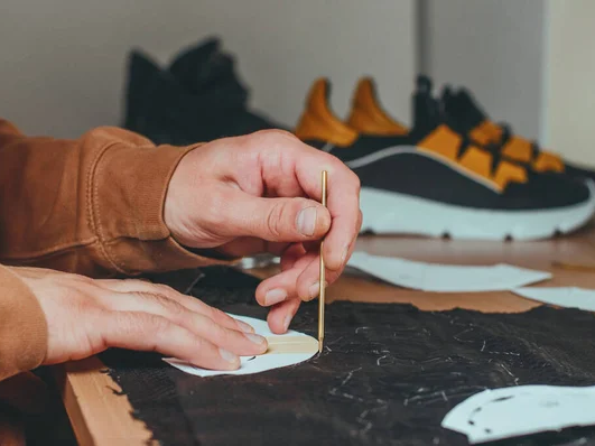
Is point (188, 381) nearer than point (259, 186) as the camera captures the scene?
Yes

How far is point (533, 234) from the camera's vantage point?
1.17m

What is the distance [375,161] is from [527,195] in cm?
26

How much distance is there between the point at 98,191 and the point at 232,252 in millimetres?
144

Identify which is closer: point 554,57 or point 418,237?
point 418,237

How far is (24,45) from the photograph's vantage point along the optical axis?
1.80m

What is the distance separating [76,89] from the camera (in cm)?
188

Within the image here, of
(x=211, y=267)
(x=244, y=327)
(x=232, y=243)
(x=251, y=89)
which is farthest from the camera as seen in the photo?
(x=251, y=89)

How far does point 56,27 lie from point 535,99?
1201 mm

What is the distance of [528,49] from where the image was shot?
5.85 feet

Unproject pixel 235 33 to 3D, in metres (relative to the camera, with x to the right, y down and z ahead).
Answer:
(-0.17, -0.53, 2.05)

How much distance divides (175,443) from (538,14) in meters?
1.61

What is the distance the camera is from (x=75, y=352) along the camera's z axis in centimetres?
48

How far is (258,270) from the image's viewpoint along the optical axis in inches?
36.3

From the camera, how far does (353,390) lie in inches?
17.4

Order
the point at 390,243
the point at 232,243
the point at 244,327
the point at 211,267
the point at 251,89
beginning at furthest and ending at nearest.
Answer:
the point at 251,89 > the point at 390,243 > the point at 211,267 > the point at 232,243 > the point at 244,327

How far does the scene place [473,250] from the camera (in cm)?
109

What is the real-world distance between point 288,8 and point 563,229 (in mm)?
1185

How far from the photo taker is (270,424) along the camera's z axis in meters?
0.40

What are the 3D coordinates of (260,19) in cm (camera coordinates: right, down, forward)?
(-10, -57, 206)

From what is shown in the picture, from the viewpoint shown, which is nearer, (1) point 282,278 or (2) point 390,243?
(1) point 282,278

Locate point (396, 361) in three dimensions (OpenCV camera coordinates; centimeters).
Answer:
(7, 10, 50)

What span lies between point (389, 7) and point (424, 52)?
174 millimetres
